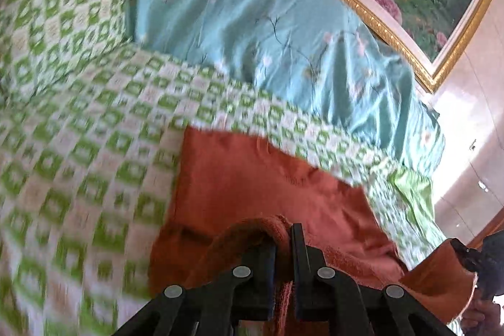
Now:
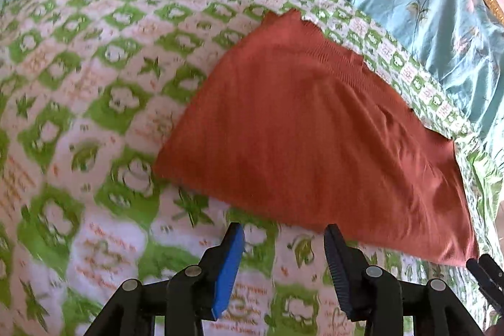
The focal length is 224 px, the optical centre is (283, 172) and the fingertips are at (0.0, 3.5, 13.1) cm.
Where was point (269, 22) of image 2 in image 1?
[191, 134]
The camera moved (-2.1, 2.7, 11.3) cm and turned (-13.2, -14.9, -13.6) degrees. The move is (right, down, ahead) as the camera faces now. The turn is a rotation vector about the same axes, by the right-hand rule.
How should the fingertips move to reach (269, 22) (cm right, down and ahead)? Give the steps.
In image 1: (191, 134)
Lens distortion: too large to triangulate
Depth by eye ≈ 24.4 cm
Right of the camera ≈ -1.8 cm
Down from the camera ≈ -19.4 cm
Offset = (right, down, depth) - fingertips = (-1.8, -19.4, 24.4) - (0.0, 3.5, 13.1) = (-1.8, -22.9, 11.3) cm
Would the fingertips close on that exact spot? no
